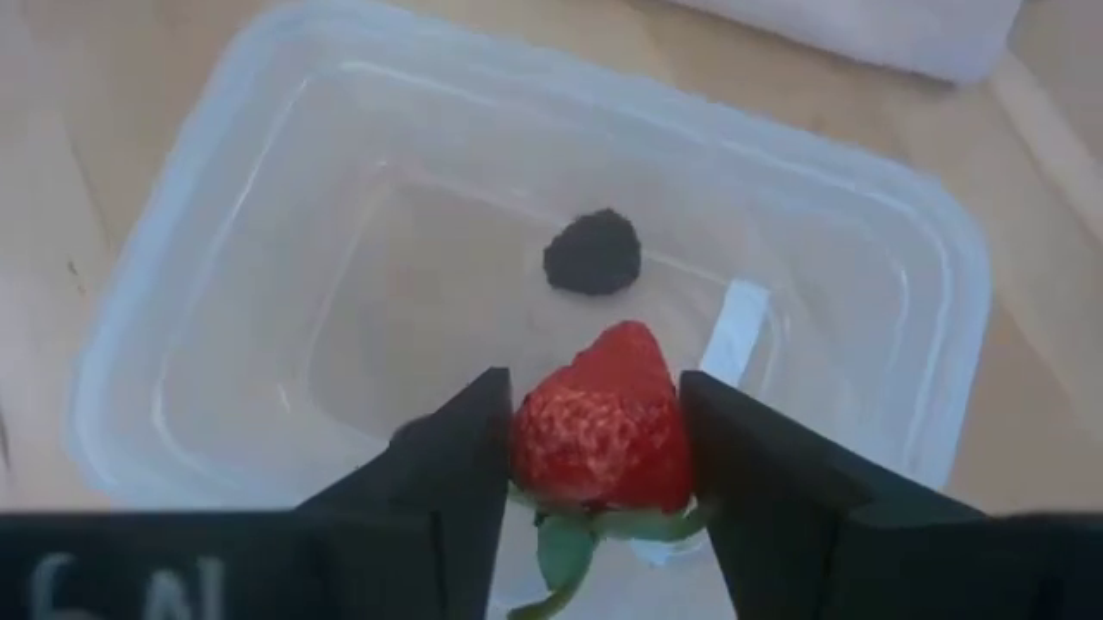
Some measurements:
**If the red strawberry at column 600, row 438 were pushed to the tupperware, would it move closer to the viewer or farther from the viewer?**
Farther.

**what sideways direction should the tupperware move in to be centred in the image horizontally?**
Right.

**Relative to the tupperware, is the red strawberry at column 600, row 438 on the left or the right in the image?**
Right.

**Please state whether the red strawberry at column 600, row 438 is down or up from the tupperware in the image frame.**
Down.

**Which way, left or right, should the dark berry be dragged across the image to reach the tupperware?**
Left.

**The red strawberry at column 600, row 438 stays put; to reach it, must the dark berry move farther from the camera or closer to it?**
Closer.

